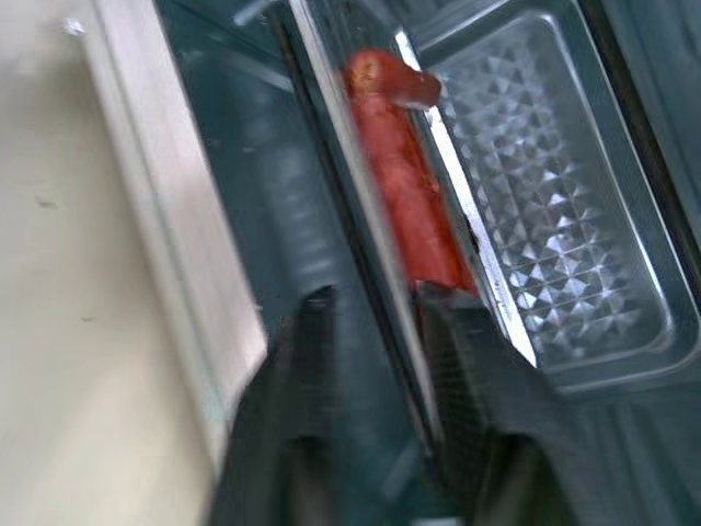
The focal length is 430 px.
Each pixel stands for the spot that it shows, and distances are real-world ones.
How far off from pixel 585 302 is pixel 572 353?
34 millimetres

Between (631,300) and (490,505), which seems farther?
(631,300)

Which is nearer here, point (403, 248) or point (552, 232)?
point (403, 248)

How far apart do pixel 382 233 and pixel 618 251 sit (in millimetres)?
220

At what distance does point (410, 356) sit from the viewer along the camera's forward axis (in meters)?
0.095

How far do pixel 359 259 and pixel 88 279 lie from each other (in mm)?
98

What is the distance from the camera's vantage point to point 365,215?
0.105m

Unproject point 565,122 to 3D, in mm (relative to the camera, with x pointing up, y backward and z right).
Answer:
(86, -260, 135)

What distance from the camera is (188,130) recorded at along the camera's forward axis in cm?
11.8

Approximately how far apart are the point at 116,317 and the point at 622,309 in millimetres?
274

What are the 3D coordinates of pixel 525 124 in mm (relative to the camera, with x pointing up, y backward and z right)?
(88, -270, 115)

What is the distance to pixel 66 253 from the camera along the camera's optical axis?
14.4 cm

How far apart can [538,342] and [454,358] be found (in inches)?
9.48

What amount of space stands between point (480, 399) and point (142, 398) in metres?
0.123

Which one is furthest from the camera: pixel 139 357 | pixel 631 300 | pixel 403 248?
pixel 631 300

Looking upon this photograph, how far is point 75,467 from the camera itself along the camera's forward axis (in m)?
0.124

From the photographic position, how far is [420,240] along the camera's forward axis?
106mm

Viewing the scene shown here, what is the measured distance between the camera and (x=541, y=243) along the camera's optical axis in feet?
0.907

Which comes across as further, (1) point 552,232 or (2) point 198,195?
(1) point 552,232

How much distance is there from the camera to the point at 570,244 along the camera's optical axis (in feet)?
0.886

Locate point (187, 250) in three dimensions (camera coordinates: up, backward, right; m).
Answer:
(0.003, -0.116, -0.042)

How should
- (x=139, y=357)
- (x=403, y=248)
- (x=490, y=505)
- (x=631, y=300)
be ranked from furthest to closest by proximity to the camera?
1. (x=631, y=300)
2. (x=139, y=357)
3. (x=403, y=248)
4. (x=490, y=505)

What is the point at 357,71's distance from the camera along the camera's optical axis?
116 millimetres
